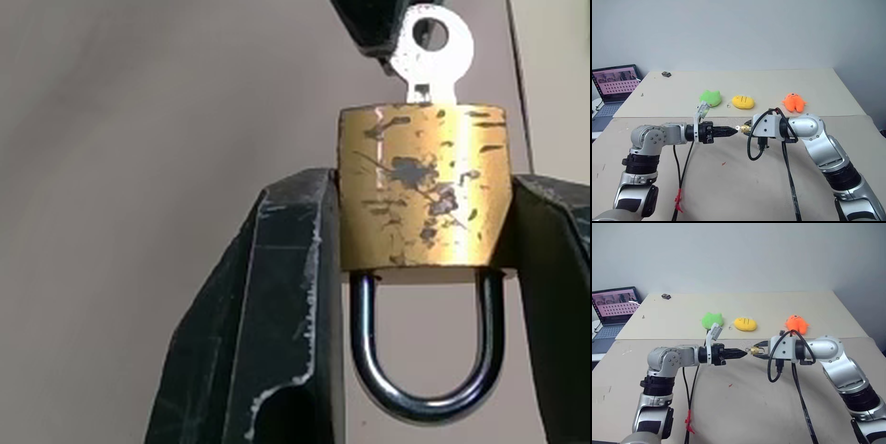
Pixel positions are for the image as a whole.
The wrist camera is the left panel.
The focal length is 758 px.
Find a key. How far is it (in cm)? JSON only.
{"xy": [434, 52], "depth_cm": 11.1}
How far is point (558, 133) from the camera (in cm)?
31.8
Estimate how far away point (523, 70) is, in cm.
31.9
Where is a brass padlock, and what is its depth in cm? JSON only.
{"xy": [424, 188], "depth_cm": 9.8}
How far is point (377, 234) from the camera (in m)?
0.098
